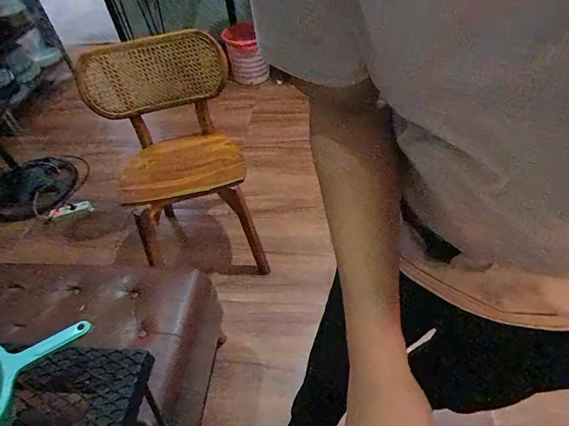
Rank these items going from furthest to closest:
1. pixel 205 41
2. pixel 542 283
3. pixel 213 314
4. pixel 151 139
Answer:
pixel 151 139 → pixel 205 41 → pixel 213 314 → pixel 542 283

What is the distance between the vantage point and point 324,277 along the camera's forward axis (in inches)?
57.32

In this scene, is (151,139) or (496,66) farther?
(151,139)

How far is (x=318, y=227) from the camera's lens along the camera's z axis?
5.294ft

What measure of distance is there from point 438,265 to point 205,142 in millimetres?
1099

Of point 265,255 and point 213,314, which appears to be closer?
point 213,314

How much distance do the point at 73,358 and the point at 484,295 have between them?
582 millimetres

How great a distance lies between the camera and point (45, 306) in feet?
3.225

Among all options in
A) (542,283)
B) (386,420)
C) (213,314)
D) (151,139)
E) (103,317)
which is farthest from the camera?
(151,139)

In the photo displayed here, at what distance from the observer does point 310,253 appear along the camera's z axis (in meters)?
1.523

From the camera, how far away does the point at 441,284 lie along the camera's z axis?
0.418 metres

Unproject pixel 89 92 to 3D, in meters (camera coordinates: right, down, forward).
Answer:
(-0.603, -0.373, 1.119)

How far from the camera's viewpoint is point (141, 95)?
138.7cm

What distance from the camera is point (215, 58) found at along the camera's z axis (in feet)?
4.227

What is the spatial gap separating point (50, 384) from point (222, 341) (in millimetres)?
724

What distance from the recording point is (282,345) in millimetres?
1287

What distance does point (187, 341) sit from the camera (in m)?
0.963

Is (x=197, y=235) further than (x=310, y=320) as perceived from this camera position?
Yes

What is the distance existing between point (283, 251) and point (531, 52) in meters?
1.337

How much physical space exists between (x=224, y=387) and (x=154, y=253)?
569mm

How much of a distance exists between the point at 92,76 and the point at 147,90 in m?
0.182

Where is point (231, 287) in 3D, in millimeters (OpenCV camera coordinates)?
(-197, 276, 1336)

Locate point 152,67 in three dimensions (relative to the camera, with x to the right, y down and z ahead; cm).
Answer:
(-47.0, -51.8, 128.8)
